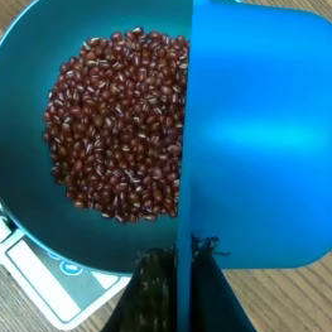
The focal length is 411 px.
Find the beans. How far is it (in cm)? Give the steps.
Pixel: (119, 127)
Edge pixels: (106, 217), (120, 31)
Apparent size = √((120 − 106)² + (217 − 31)²) = 187 px
Real size ≈ 12.2 cm
Distance from the camera = focal length × real size ÷ apparent size = 411 × 12.2 ÷ 187 = 26.8 cm
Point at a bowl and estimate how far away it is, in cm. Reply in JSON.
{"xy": [20, 65], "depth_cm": 23.6}
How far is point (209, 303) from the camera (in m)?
0.07
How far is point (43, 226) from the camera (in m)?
0.22
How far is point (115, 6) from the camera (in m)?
0.26
